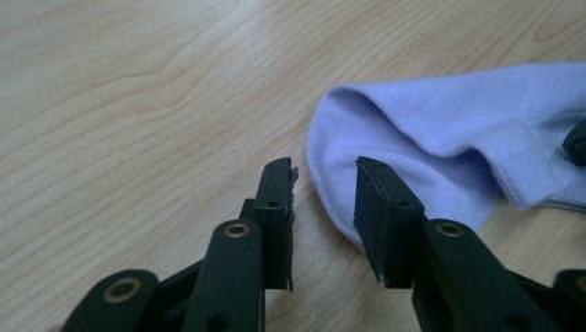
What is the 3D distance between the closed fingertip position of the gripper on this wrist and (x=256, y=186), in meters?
0.03

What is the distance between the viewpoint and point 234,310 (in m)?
0.05

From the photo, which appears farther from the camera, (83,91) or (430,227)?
(83,91)

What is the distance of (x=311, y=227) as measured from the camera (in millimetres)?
114

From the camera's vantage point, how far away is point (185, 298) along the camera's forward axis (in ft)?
0.21

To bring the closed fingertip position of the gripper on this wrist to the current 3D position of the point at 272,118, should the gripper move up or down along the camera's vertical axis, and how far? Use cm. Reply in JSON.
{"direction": "up", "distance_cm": 2.4}

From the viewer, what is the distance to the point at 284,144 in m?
0.13

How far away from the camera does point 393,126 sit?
0.12m

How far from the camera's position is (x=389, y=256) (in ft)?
0.24

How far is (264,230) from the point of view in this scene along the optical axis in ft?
0.25

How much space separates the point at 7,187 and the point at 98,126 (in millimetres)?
42

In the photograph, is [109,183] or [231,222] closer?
[231,222]

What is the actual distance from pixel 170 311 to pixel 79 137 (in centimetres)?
11.1

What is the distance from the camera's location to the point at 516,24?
0.557 ft

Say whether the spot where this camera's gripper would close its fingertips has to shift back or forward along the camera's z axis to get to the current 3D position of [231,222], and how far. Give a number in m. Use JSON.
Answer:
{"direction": "back", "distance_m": 0.038}

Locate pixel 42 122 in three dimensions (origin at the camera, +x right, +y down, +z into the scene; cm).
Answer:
(-11.8, -2.1, 14.0)

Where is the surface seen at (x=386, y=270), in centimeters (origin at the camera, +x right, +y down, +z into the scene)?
(2.3, 2.6, 7.5)

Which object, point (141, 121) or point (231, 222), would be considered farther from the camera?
point (141, 121)

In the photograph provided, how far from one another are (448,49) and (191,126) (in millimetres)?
140

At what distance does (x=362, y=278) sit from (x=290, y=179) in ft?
0.15

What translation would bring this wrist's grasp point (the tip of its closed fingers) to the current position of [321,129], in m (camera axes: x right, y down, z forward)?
(0.001, -0.016, 0.003)

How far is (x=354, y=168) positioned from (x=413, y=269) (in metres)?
0.04

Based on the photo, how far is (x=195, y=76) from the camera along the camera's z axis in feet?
0.50

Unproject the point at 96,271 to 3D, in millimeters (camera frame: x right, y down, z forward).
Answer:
(-72, 38, 108)

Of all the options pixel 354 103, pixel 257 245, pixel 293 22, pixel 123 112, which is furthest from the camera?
pixel 293 22

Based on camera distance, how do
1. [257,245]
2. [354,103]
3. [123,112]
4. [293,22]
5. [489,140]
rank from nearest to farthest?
[257,245] → [489,140] → [354,103] → [123,112] → [293,22]

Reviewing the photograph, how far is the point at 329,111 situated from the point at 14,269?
13.1 centimetres
